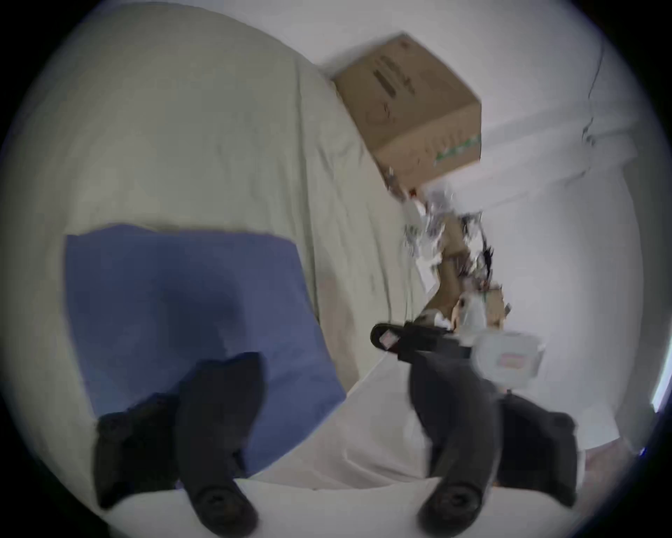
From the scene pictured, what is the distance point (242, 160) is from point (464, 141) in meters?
0.926

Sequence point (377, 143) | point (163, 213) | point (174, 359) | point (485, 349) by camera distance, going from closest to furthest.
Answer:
point (174, 359) < point (163, 213) < point (485, 349) < point (377, 143)

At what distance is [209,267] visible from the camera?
14.6cm

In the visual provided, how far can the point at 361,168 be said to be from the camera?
52.4 centimetres

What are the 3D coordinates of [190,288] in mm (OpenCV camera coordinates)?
(-114, 15, 129)

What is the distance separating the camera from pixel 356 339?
0.968 ft

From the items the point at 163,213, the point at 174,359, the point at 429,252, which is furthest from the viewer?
the point at 429,252

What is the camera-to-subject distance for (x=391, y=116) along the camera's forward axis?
0.611 m

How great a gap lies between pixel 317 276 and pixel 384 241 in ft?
0.940

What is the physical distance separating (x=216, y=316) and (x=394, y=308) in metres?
0.379

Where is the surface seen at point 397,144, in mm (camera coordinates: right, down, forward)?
(235, -487, 650)

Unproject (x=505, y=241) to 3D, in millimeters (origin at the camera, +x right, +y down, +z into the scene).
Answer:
(2562, -426, 2284)

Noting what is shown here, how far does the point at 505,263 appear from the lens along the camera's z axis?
232.8cm

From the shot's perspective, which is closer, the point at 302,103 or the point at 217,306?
the point at 217,306

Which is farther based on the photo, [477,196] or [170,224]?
[477,196]

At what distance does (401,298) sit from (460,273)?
1.340 m

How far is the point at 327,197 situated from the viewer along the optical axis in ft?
1.089

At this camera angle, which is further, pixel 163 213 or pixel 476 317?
pixel 476 317

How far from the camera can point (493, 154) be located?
1.394m

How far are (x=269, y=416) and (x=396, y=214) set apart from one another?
2.255 feet

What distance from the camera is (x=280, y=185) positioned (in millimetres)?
248

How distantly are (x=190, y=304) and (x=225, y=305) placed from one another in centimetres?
3.1

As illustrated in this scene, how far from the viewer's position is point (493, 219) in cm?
231.8
